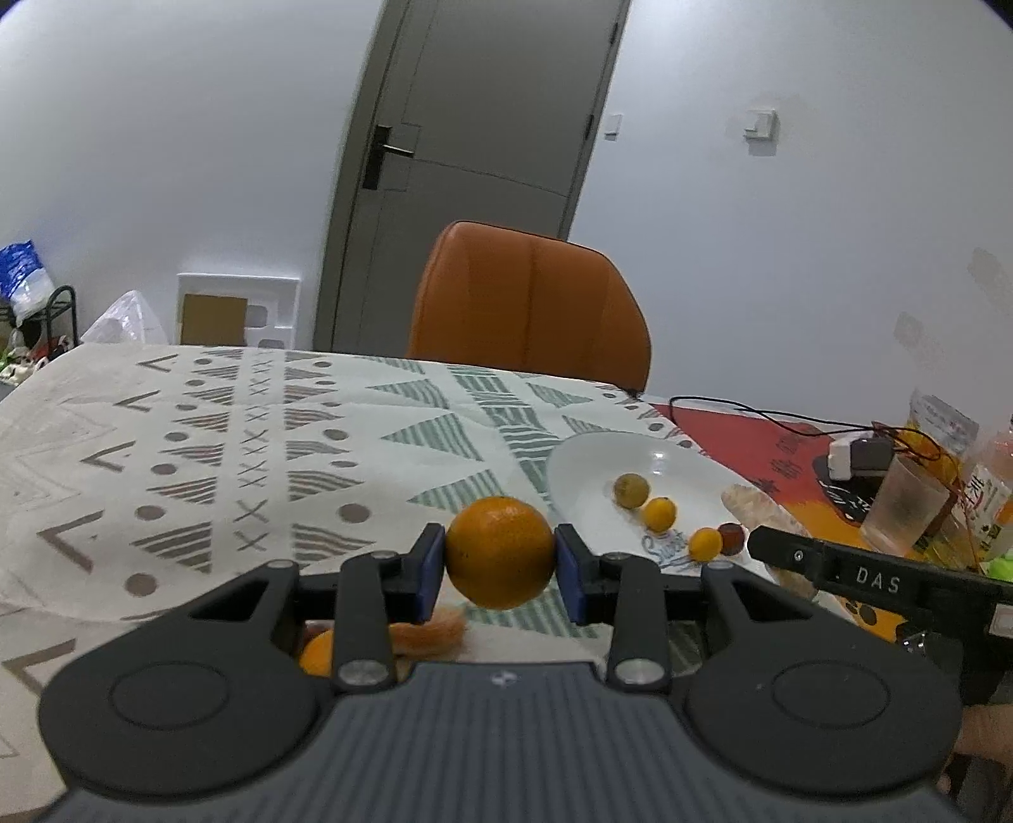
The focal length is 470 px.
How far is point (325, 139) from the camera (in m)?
1.298
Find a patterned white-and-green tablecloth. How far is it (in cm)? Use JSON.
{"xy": [190, 456], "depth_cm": 27.0}
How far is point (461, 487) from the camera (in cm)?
32.3
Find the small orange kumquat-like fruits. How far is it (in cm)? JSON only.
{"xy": [659, 513], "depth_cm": 32.3}
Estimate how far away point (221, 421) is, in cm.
32.0
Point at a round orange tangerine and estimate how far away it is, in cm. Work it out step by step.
Pixel: (501, 551)
Edges: (500, 496), (500, 610)
Span in the image = 610 - 496 = 114 px
Actual span ~ 3.5 cm
Distance from the camera = focal length * actual span / span in the image = 470 * 3.5 / 114 = 14.4 cm
